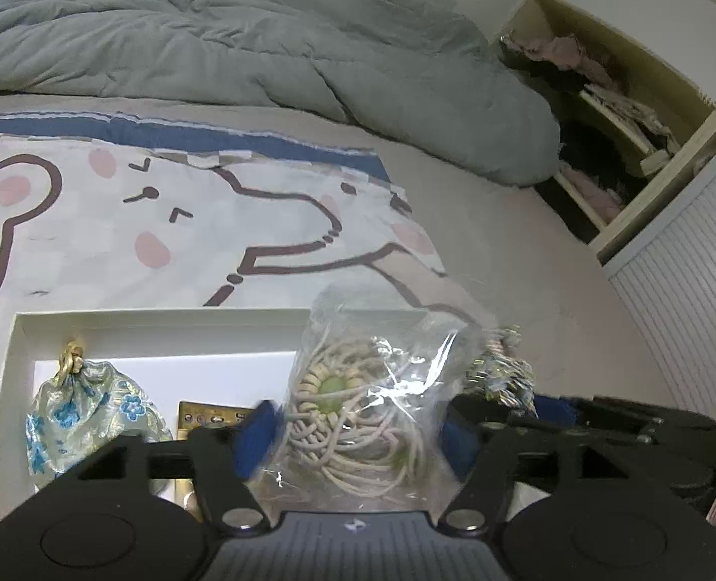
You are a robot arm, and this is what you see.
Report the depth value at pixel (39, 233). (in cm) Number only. 23.3
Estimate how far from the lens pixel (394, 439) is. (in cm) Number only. 12.1
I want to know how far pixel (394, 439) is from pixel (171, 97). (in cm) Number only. 57.9
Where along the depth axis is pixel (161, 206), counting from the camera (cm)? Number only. 32.3
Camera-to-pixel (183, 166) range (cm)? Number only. 36.9
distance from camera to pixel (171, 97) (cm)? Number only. 47.3
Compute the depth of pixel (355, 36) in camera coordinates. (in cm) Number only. 73.0
